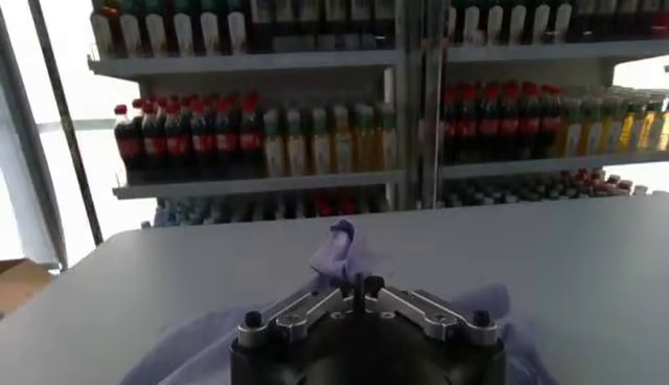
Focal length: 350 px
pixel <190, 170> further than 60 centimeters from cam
yep
